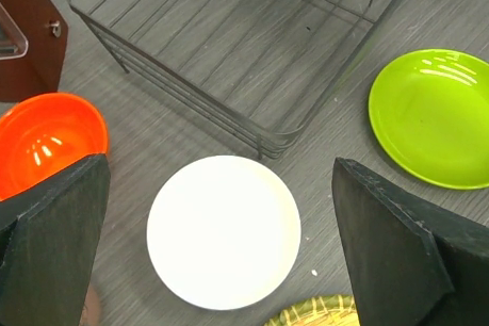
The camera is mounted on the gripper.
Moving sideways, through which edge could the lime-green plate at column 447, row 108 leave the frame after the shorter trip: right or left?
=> Right.
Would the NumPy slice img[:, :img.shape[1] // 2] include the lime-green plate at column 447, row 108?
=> No.
